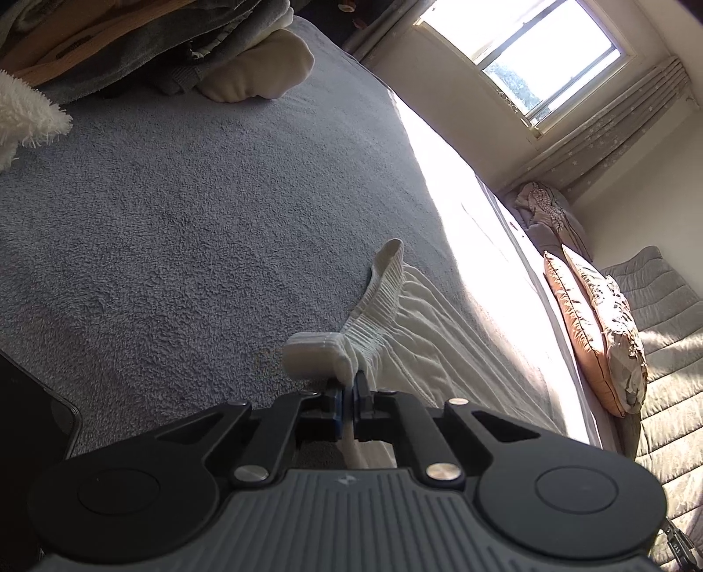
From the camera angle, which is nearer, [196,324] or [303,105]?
[196,324]

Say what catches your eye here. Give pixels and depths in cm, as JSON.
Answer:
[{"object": "white garment", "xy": [409, 326], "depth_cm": 27.9}, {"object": "grey bedspread", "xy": [198, 220], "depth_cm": 19.7}]

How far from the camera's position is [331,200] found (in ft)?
1.080

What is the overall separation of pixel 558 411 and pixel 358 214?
0.490m

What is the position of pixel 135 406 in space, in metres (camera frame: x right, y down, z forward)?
(-0.093, 0.048, 0.117)

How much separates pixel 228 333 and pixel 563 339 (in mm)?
949

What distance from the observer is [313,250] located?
262mm

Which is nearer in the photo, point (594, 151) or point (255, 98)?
point (255, 98)

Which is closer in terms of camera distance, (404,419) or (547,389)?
(404,419)

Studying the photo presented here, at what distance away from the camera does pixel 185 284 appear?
0.553ft

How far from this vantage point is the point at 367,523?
1.80 inches

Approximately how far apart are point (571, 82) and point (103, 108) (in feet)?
9.578

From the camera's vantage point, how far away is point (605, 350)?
0.722 m

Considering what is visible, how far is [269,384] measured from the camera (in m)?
0.172

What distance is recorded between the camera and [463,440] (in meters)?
0.075

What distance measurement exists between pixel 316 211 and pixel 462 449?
25.8 cm

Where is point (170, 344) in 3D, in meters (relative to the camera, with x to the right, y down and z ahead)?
(-0.087, 0.023, 0.144)

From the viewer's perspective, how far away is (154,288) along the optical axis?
15.3 cm
